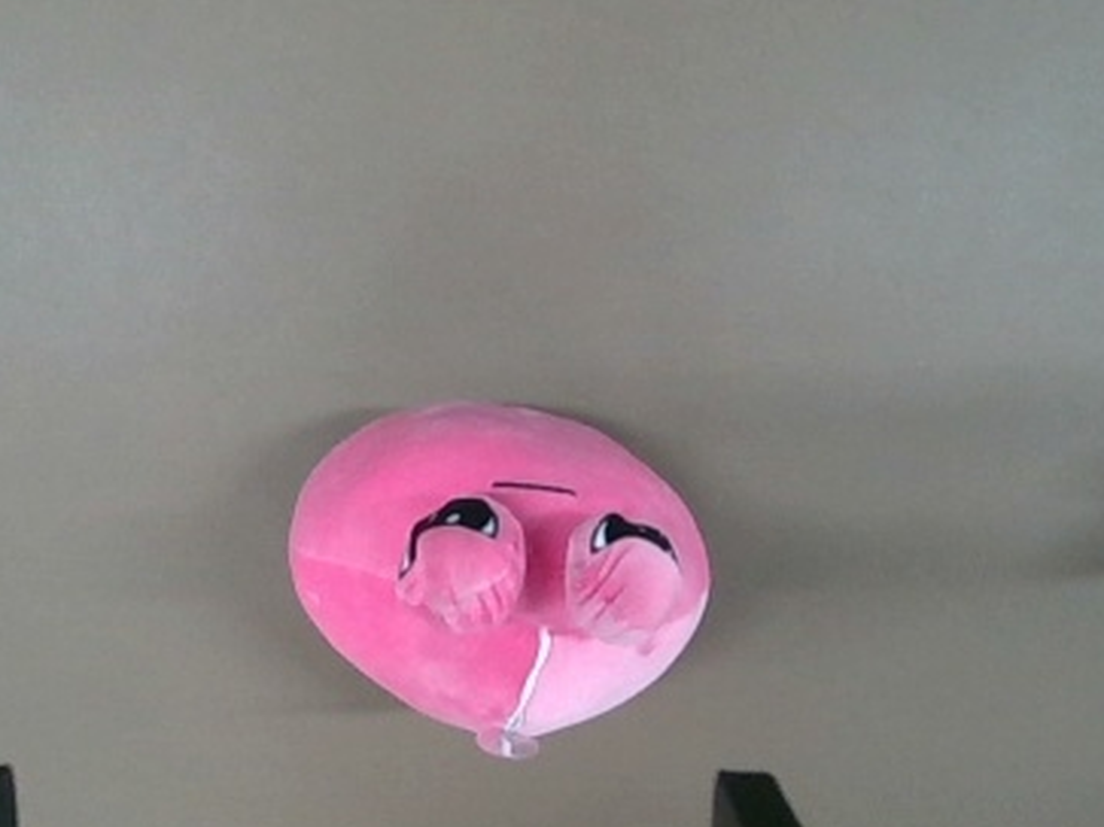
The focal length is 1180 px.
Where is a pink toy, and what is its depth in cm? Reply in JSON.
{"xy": [485, 551], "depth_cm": 42.8}
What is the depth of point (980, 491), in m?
0.63
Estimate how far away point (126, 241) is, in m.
0.60
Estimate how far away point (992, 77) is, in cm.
61.3
